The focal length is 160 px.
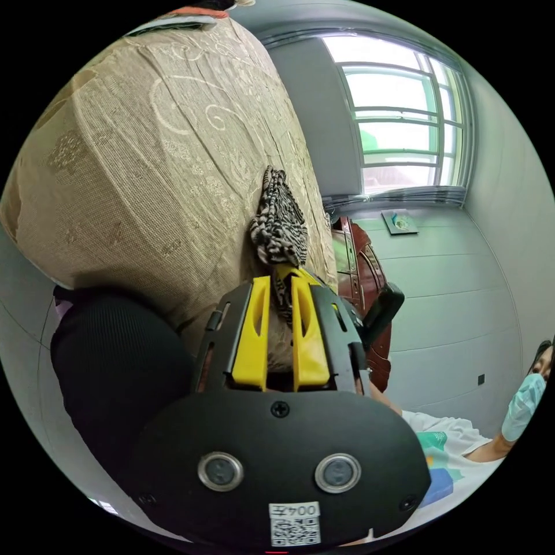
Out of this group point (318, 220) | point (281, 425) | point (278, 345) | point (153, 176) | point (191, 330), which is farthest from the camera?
point (318, 220)

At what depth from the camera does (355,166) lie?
2.076 m

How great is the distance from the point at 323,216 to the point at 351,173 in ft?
3.957

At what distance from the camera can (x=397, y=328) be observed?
1.572 metres

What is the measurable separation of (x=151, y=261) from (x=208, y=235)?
0.084 metres

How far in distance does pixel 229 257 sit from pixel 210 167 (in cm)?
13.5

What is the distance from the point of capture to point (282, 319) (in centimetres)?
39.4

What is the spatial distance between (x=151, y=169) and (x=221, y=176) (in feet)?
0.399

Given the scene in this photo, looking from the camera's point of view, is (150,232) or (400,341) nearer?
(150,232)

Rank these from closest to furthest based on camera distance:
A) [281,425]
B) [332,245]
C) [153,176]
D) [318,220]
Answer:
[281,425] < [153,176] < [318,220] < [332,245]

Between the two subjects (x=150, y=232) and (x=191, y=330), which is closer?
(x=150, y=232)

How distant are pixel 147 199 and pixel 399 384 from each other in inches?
84.61

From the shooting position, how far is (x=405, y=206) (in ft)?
7.611

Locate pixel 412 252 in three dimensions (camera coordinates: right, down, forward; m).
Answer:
(1.951, -0.453, 1.922)

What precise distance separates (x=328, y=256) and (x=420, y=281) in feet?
4.351

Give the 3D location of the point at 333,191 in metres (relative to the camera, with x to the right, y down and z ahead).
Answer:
(0.952, -1.629, 2.550)

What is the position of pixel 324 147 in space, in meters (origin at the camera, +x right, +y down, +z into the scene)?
(0.651, -1.980, 1.860)

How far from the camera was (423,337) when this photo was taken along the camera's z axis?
1380 mm

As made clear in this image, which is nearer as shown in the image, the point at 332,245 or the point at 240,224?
the point at 240,224

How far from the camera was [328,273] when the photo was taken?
1.699 meters

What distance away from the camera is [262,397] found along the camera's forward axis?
0.166ft

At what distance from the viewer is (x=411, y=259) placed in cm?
188.0

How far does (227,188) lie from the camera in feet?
0.728
